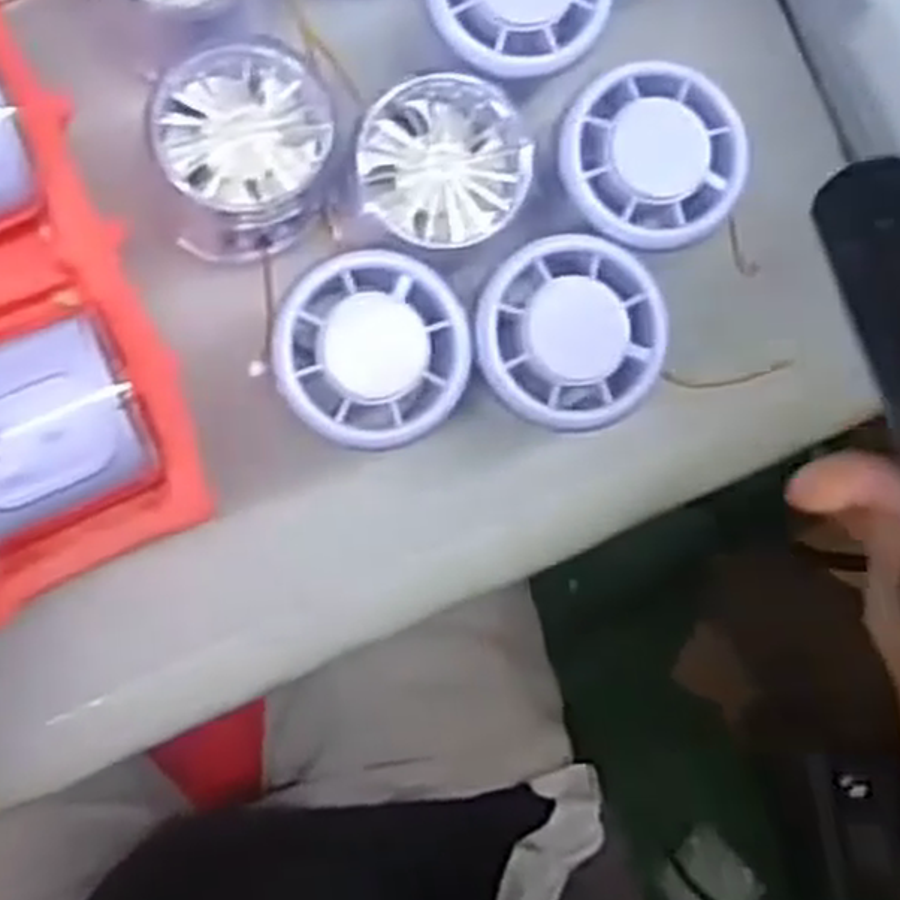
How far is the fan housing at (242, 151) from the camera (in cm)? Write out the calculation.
Edges: (242, 40), (242, 261)
Real span ≈ 7.0 cm
Span in pixels = 261 - 40 = 221 px
Focal length ≈ 1160 px
Depth = focal length · real span / span in pixels = 1160 · 7.0 / 221 = 36.7 cm
